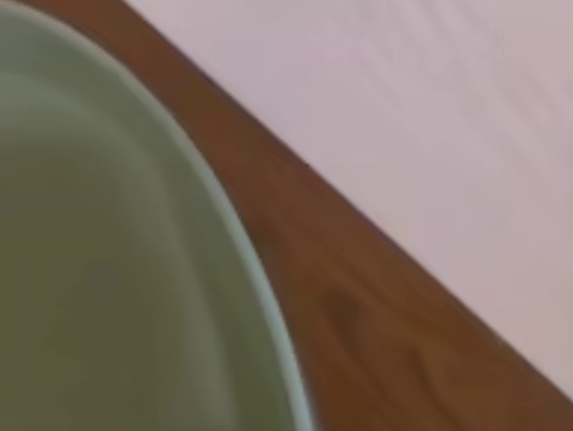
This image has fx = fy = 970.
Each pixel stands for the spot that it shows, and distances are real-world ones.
How far would I have to move to get from the spot at (325, 206) to the spot at (423, 286) in a straight line? Reply in plain English.
Answer: Looks like 104 mm.
Let me know the depth of the spot at (429, 260). Reply in plain English.
Answer: About 685 mm from the camera.
Tell me the distance from the camera to the spot at (470, 78). Reply in plain English.
Answer: I'd say 553 mm.
The spot at (387, 257) — depth? Reply in plain English.
Answer: Looks like 665 mm.
Distance of the spot at (449, 185) from the lens? Reply in plain English.
Answer: It's about 624 mm away.
What's the camera depth reading for the spot at (423, 286)? Reply in plain English.
Answer: 684 mm or so.
